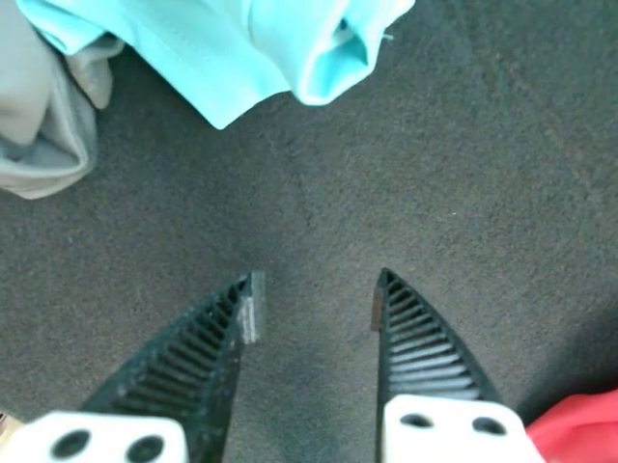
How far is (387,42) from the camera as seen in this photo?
0.185 m

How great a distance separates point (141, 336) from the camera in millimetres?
223

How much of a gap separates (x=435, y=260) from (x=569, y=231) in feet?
0.199

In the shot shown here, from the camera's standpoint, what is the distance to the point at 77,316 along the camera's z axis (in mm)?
223

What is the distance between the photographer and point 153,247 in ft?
0.695

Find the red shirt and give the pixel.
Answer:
(579,428)

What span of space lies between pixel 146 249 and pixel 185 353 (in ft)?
0.415

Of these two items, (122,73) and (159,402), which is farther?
(122,73)

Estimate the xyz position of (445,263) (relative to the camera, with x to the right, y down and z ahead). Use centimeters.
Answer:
(6.5, 1.5, 20.7)

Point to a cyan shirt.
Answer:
(223, 49)

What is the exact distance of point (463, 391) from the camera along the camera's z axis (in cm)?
8.6

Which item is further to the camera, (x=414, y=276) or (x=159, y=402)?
(x=414, y=276)

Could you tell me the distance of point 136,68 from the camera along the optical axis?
19.1cm

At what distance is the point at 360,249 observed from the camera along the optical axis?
8.18 inches

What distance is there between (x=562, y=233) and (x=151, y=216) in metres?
0.191

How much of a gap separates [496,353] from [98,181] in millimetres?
211

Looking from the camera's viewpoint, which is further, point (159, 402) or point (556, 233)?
point (556, 233)

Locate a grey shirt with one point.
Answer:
(39, 116)

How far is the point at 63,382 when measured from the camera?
9.19 inches

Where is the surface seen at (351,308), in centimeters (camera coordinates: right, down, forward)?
(2.1, 3.8, 21.6)
